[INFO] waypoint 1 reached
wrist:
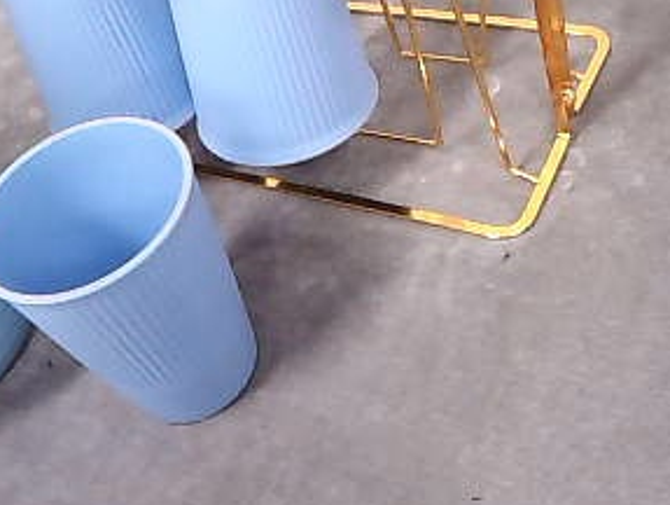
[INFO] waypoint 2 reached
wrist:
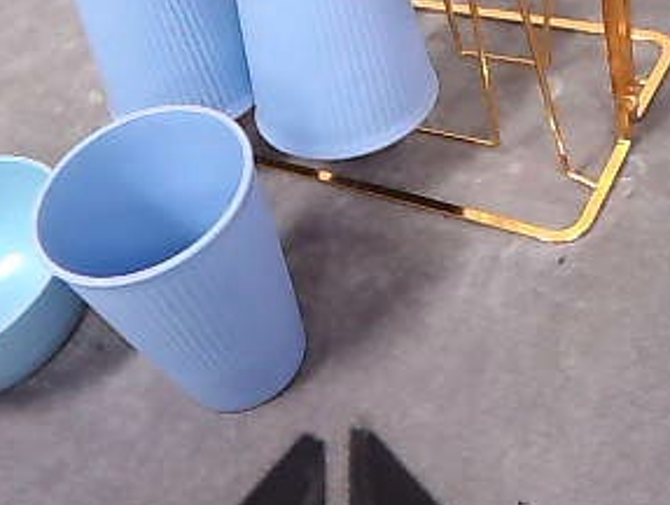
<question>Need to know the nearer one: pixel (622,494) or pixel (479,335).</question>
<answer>pixel (622,494)</answer>
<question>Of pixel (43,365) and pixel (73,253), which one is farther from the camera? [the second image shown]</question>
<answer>pixel (43,365)</answer>
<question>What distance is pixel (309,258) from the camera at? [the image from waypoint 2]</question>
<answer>about 47.1 cm</answer>
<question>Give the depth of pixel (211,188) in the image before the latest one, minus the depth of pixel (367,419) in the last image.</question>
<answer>9.9 cm</answer>
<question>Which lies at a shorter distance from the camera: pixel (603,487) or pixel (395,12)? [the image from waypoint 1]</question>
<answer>pixel (603,487)</answer>
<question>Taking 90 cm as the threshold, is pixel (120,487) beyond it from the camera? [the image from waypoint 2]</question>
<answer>no</answer>
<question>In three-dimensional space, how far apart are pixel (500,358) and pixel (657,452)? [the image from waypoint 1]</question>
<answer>about 6.8 cm</answer>
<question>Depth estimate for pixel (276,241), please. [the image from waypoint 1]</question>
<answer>about 47.5 cm</answer>
